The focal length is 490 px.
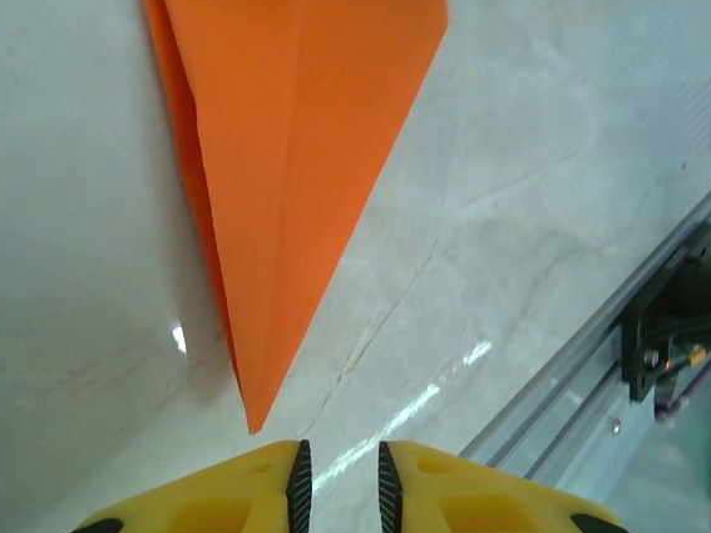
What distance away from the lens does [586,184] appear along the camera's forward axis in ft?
0.824

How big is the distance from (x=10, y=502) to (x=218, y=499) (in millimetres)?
48

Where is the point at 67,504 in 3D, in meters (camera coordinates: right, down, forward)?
(-0.056, 0.047, 0.092)

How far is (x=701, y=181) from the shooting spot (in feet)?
1.372

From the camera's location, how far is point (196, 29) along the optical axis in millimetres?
98

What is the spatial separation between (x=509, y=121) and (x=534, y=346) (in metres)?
0.104

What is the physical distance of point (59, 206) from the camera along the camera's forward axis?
0.087 m

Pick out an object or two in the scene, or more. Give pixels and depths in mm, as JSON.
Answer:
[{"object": "small bright orange paper plane", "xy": [311, 141], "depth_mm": 122}]

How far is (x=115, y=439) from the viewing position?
9.8cm

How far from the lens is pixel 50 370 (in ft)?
0.290

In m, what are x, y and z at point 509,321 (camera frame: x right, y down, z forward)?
(0.066, 0.024, 0.211)

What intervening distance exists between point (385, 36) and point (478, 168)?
64 mm

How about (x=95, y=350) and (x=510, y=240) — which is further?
(x=510, y=240)

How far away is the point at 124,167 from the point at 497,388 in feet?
0.558

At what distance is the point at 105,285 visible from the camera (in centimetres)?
9.4

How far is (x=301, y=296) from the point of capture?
4.86 inches

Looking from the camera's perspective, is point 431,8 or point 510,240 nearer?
point 431,8
